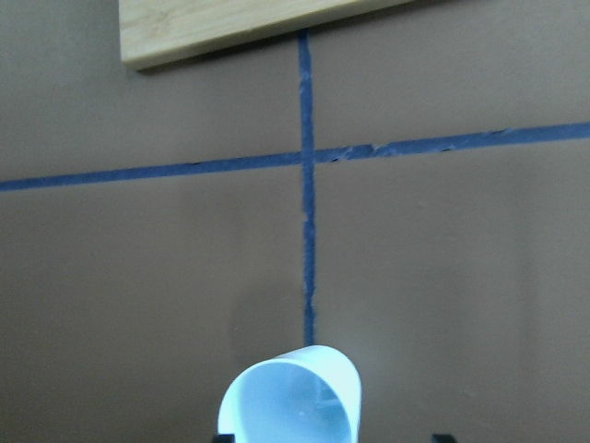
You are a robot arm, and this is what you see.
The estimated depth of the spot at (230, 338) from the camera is 32.7 centimeters.
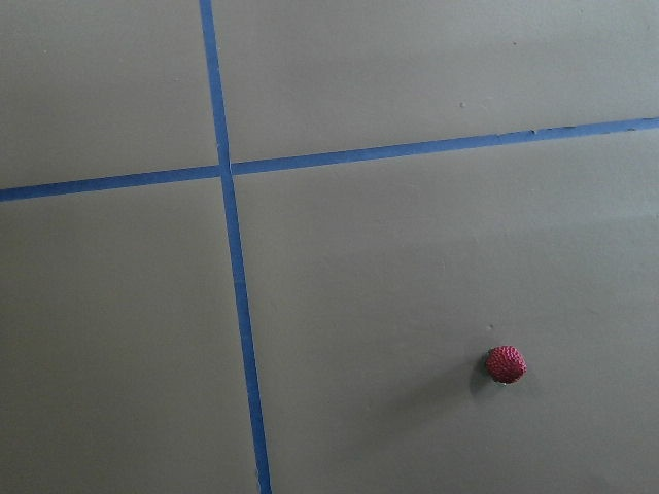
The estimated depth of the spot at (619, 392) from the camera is 40.9 centimeters.
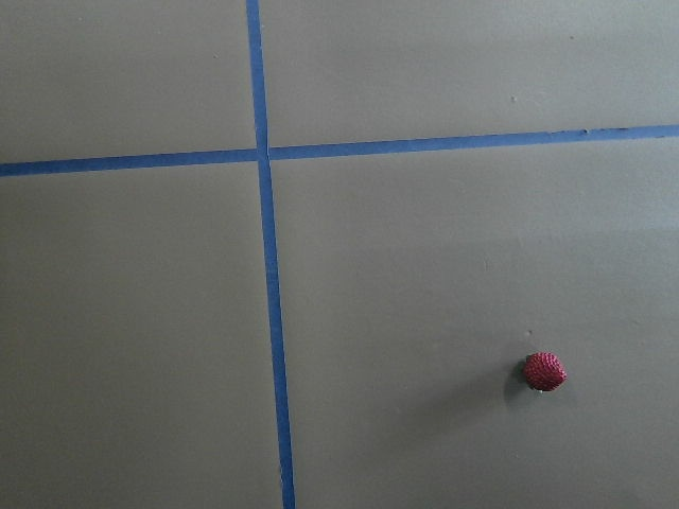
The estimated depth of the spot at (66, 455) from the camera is 37.6 centimeters.
